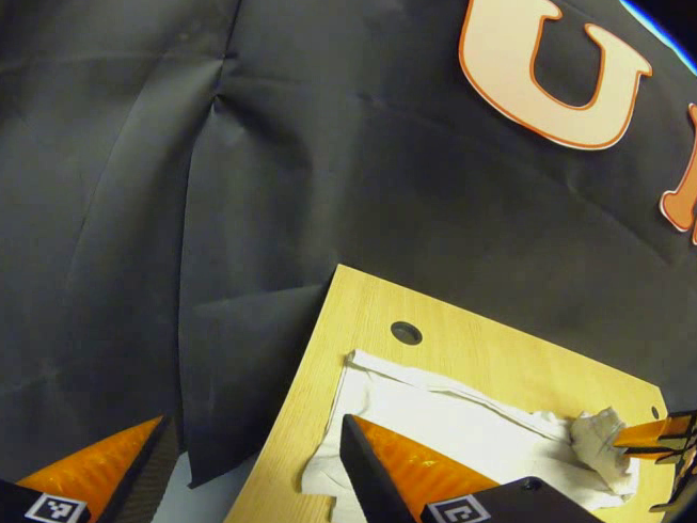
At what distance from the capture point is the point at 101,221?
0.305 meters

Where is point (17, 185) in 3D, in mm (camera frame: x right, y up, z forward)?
(-322, 102, 215)

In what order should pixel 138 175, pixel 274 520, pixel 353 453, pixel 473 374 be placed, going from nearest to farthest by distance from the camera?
pixel 353 453, pixel 274 520, pixel 138 175, pixel 473 374

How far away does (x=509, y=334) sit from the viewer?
0.605m

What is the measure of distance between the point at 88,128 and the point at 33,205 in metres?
0.112

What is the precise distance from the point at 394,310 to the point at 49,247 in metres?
0.514

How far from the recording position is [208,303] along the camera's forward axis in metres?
0.461

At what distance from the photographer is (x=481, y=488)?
0.082 meters

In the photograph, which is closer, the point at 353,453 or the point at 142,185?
the point at 353,453

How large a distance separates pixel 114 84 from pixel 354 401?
0.471m

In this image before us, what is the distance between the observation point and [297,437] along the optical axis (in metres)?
0.314

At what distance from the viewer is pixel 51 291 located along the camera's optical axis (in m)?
0.287

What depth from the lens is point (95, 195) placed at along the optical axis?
286 mm

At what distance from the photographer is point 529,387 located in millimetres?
486

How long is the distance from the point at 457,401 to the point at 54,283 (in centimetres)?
54.5

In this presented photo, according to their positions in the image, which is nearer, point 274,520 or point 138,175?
point 274,520

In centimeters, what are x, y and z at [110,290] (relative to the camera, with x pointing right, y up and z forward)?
(-29.4, -3.8, 35.0)

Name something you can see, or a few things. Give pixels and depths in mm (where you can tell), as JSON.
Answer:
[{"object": "trousers", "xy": [464, 425], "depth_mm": 384}, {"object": "crumpled waist", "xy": [598, 440]}]
